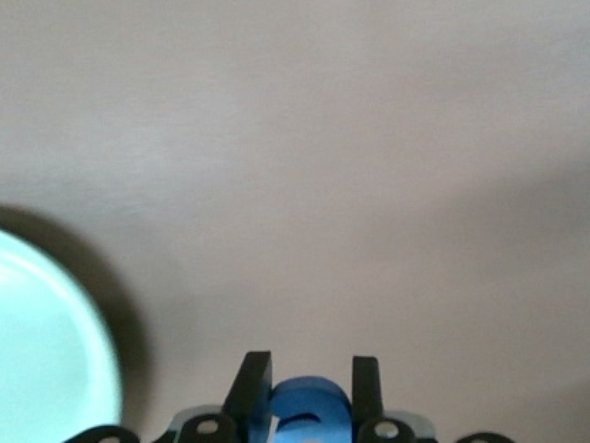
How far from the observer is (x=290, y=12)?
0.985 feet

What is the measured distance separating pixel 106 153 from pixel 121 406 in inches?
6.33

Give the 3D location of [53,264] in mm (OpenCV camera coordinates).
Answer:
(-134, 24, 323)

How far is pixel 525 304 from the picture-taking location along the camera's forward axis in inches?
12.38

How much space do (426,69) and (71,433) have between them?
0.31 metres

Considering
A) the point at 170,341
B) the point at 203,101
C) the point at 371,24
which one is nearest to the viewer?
the point at 371,24

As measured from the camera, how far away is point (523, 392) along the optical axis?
0.33m

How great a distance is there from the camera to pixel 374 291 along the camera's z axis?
1.069 feet

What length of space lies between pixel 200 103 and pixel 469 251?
176 mm

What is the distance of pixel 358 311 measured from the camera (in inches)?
12.99

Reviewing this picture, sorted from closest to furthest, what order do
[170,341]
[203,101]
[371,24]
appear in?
[371,24], [203,101], [170,341]

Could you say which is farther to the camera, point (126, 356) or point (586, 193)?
point (126, 356)

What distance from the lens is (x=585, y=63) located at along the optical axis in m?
0.28

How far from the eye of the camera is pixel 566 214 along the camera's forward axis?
0.30 m

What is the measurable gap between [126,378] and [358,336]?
149mm

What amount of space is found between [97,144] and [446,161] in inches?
7.98

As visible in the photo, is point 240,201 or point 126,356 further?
point 126,356

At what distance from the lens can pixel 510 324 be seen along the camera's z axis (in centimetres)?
31.8

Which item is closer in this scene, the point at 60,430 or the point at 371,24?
the point at 371,24

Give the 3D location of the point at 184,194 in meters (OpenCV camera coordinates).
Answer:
(-0.064, -0.016, 0.331)

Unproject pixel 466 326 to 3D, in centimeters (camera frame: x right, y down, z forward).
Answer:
(10.2, 6.2, 32.2)

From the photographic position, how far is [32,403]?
368 millimetres

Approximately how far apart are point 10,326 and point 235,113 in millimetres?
195
